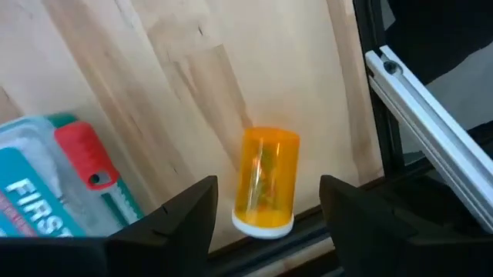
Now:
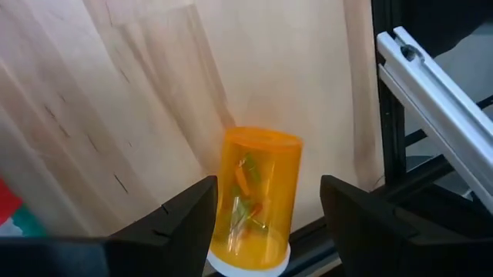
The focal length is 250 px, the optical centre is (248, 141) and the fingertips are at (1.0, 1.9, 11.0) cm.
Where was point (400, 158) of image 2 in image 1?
[397, 153]
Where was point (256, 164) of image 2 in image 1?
[269, 155]
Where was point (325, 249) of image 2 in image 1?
[322, 227]
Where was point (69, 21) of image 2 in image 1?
[146, 61]
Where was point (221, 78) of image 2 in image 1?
[242, 93]
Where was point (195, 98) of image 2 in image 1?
[223, 108]
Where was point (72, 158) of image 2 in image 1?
[144, 149]
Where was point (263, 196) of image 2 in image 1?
[274, 180]
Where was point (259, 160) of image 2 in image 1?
[271, 152]
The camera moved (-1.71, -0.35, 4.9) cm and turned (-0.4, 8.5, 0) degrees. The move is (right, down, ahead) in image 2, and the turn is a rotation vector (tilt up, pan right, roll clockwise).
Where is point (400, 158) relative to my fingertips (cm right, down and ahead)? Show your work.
Match in image 1: (397, 153)
Lens distortion: small
With the camera's turn undone = (397, 153) rotated by (0.4, -8.5, 0) degrees = (350, 150)
Disparity in x = 350 - 400 = -50 px
Pixels from centre = 350 - 248 = 102 px
Depth = (focal length * move right - pixels from centre * move ahead) / disparity = (250 * (-1.71) - 102 * 4.9) / (-50) = (-427.5 - 499.8) / (-50) = -927.3 / (-50) = 18.5 cm
Right of the camera = (x - centre x) * depth / focal length = (400 - 248) * 18.5 / 250 = 11.2 cm
Down from the camera = (y - centre y) * depth / focal length = (158 - 141) * 18.5 / 250 = 1.3 cm
Offset = (right, down, depth) - fingertips = (11.2, 1.3, 18.5) - (1.0, 1.9, 11.0) = (10.2, -0.6, 7.5) cm
Would closing now pinch that exact spot? no
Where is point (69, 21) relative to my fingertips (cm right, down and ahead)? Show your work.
Match in image 1: (146, 61)
Lens distortion: small
With the camera's turn undone = (146, 61) rotated by (0.4, -8.5, 0) degrees = (99, 53)
Disparity in y = 53 - 21 = 32 px
Pixels from centre = 53 - 141 = -88 px
Depth = (focal length * move down - pixels from centre * move ahead) / disparity = (250 * (-0.35) - (-88) * 4.9) / 32 = (-87.5 - (-431.2)) / 32 = 343.7 / 32 = 10.7 cm
Right of the camera = (x - centre x) * depth / focal length = (69 - 248) * 10.7 / 250 = -7.7 cm
Down from the camera = (y - centre y) * depth / focal length = (21 - 141) * 10.7 / 250 = -5.1 cm
Offset = (right, down, depth) - fingertips = (-7.7, -5.1, 10.7) - (1.0, 1.9, 11.0) = (-8.7, -7.0, -0.3) cm
Would closing now pinch that exact spot? no
